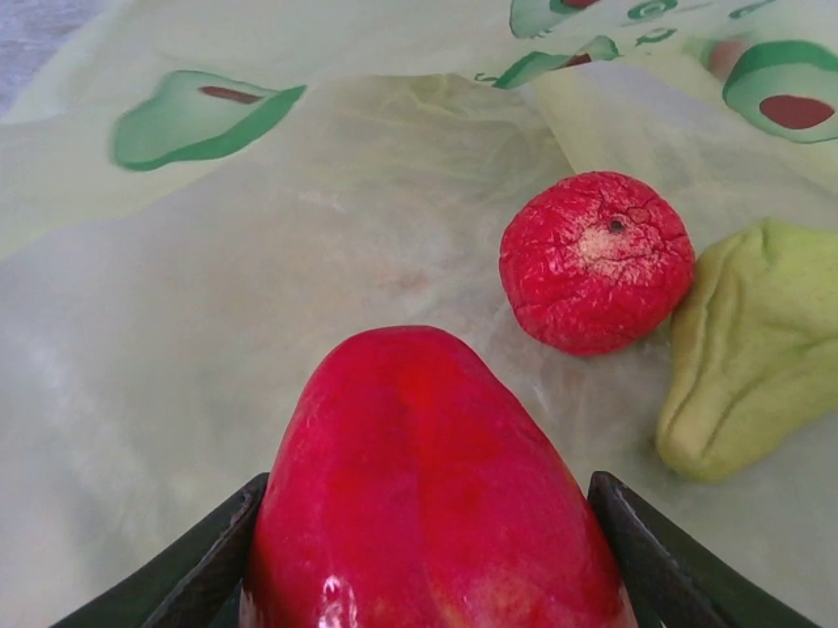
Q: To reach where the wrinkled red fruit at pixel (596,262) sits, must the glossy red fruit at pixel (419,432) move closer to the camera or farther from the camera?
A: farther
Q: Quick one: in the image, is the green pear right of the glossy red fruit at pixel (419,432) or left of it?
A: right
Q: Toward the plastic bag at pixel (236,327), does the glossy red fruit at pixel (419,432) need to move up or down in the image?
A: up
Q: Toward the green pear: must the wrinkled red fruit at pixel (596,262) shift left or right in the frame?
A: right
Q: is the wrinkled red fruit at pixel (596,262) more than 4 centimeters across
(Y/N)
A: Y
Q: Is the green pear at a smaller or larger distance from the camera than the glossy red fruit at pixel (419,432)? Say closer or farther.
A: farther
